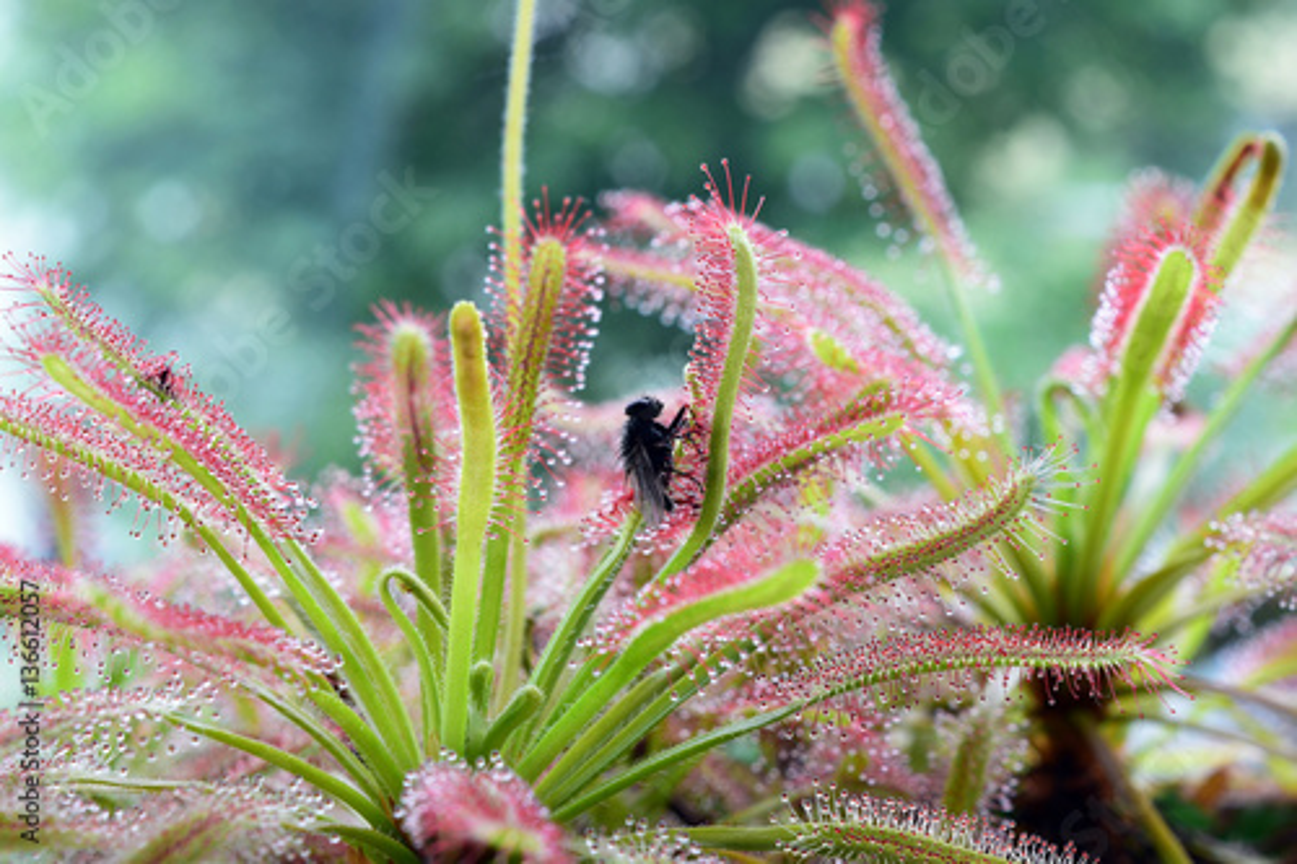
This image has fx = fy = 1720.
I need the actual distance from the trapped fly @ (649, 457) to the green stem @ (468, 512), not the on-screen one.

approx. 1.1 centimetres

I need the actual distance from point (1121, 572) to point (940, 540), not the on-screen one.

approx. 4.2 centimetres

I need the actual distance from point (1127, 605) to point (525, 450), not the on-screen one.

approx. 5.3 centimetres

